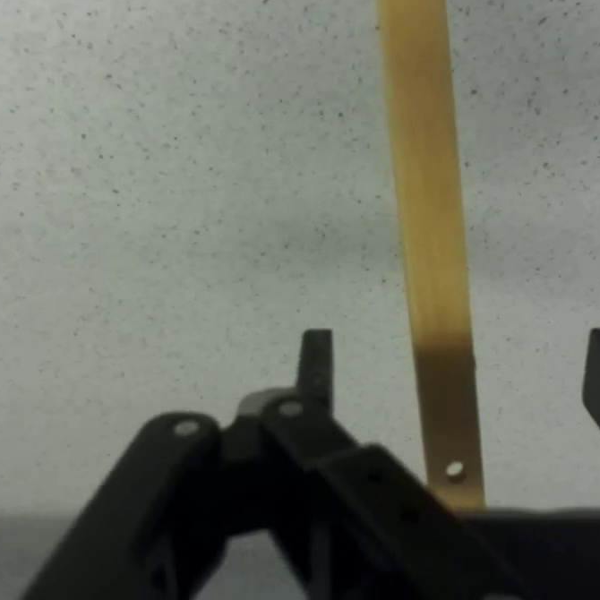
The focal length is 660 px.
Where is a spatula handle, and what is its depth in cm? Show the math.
Location: (429, 179)
Edge pixels: (400, 234), (464, 228)
Span in the image = sqrt((464 - 400)**2 + (234 - 228)**2) = 64 px
True span ~ 1.4 cm
Distance = focal length * true span / span in the image = 660 * 1.4 / 64 = 14.4 cm
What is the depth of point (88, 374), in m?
0.366
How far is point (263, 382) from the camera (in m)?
0.378
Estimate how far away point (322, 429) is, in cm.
11.6
